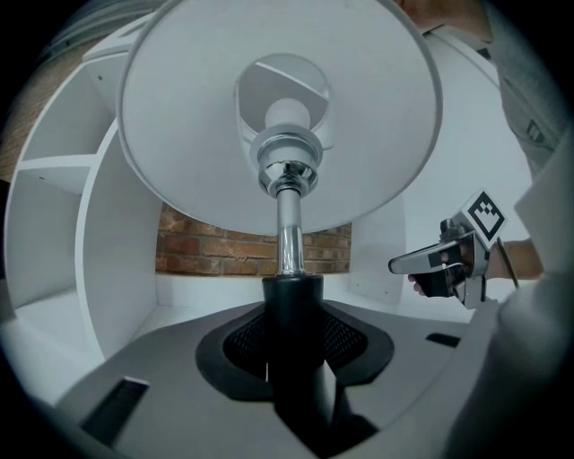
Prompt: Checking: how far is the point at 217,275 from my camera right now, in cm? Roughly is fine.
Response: 38 centimetres

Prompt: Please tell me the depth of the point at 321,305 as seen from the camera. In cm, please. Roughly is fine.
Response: 8 centimetres

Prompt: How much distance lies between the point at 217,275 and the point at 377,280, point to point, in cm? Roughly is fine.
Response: 57 centimetres

